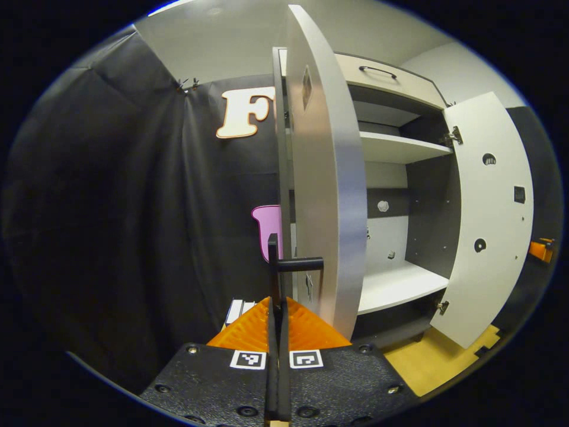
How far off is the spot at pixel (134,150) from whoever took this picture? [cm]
47.1 centimetres
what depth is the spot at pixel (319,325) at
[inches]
3.7 inches
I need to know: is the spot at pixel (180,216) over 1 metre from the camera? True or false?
false
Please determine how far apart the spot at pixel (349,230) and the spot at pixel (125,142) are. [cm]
70.1 centimetres
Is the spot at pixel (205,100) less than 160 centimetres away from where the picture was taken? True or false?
true
